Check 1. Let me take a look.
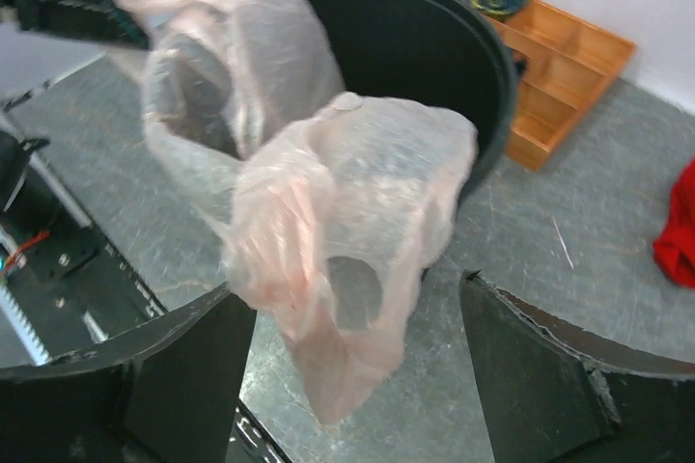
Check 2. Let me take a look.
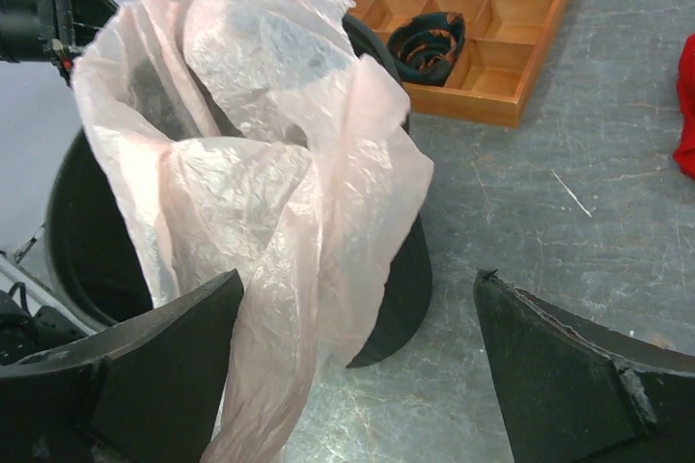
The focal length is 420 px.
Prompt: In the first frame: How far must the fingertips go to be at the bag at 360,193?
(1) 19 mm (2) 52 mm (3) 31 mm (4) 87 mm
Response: 2

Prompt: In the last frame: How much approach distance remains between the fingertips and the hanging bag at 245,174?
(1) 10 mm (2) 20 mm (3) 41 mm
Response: 3

